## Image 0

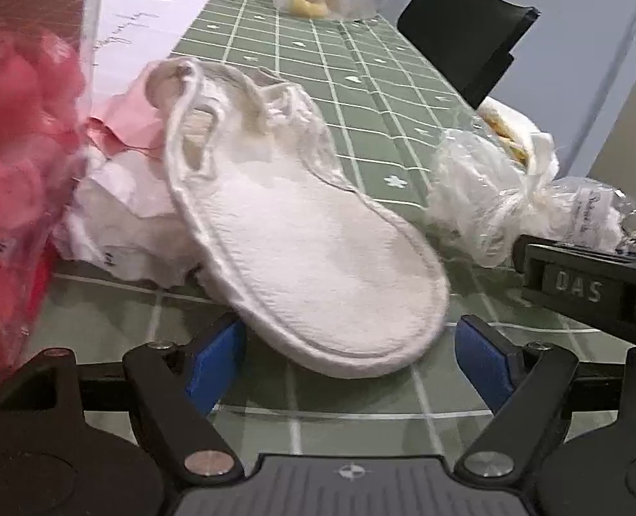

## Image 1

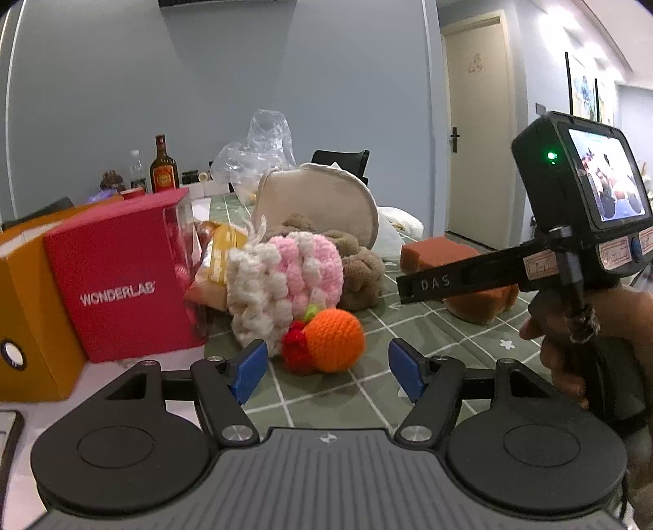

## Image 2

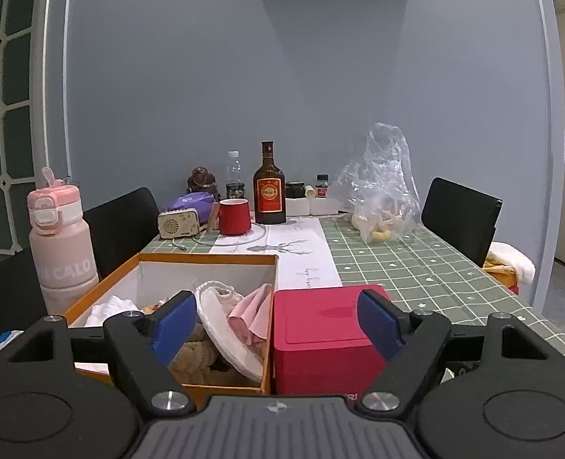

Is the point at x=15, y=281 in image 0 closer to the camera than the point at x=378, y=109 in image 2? yes
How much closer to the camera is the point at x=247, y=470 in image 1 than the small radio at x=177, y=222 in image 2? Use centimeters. 91.1cm
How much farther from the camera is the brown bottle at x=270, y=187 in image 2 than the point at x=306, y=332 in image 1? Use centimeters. 86.9cm
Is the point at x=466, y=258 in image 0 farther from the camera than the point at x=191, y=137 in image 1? no
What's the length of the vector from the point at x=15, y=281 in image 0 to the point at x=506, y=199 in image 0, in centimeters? 20.1cm
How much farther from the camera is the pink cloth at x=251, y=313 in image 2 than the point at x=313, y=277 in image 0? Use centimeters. 22.1cm
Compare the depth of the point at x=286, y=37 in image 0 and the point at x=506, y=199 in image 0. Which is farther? the point at x=286, y=37 in image 0
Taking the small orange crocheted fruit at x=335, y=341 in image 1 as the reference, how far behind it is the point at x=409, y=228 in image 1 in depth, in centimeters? 92.9cm
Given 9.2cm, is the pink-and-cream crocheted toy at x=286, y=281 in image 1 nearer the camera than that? no
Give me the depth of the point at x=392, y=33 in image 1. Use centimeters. 109.7cm
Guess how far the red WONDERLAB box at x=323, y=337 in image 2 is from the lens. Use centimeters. 28.5cm
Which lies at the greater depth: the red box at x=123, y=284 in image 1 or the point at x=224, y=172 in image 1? the point at x=224, y=172 in image 1
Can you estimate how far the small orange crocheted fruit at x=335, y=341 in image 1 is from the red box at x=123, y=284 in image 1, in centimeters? 15.7cm
